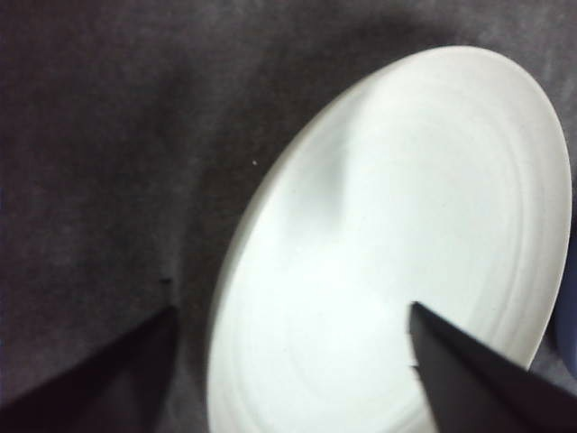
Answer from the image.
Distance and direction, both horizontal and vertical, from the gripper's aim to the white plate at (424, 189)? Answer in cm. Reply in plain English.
Correction is 5.7 cm to the right and 1.8 cm up.
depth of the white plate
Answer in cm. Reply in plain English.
It's roughly 18.5 cm from the lens.
